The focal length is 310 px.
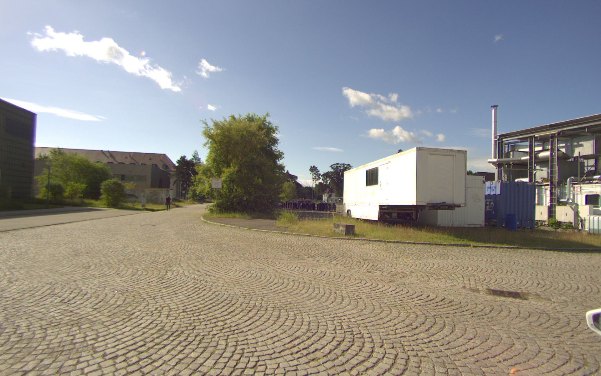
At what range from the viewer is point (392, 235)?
12.9m

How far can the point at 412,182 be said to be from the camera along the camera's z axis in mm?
13545

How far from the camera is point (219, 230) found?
14.3m

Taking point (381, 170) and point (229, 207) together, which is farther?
point (229, 207)

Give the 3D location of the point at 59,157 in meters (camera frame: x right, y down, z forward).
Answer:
(-33.99, -4.41, 42.96)

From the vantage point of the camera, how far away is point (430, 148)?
44.5ft

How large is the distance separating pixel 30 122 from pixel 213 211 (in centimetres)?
2859

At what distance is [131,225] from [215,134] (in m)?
12.5

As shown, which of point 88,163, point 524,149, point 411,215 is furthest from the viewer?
point 88,163

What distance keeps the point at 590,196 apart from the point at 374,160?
15.9 metres

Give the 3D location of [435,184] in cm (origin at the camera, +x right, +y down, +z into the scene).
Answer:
(589, -24, 1366)

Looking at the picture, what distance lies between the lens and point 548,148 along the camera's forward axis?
2182 centimetres

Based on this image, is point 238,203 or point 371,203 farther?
point 238,203

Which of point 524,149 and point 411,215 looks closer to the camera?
point 411,215

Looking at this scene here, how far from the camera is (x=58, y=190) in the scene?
35.7m

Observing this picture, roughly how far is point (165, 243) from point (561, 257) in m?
12.0

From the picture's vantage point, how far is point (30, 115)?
118 feet

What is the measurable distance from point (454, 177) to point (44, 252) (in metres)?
14.6

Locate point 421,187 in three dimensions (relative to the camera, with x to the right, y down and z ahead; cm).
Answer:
(517, -13, 1345)

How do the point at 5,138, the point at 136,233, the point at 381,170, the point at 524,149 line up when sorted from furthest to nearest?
the point at 5,138 → the point at 524,149 → the point at 381,170 → the point at 136,233

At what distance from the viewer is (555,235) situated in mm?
12676

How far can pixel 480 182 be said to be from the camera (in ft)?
58.3

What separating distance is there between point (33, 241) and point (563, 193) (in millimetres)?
27883
